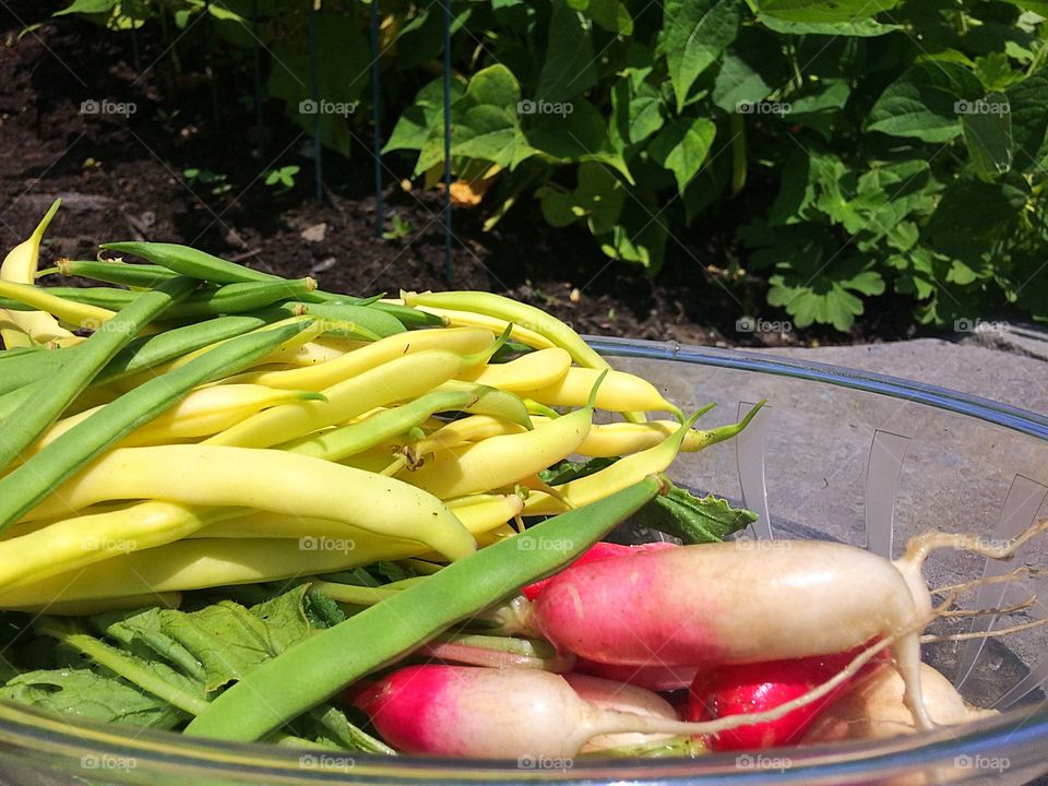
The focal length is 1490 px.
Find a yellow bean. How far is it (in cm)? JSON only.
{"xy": [265, 490], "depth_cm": 27.9}
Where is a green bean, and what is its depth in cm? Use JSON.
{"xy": [408, 620], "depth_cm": 27.3}
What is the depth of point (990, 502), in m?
0.36
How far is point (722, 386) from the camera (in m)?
0.40
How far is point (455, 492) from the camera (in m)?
0.31
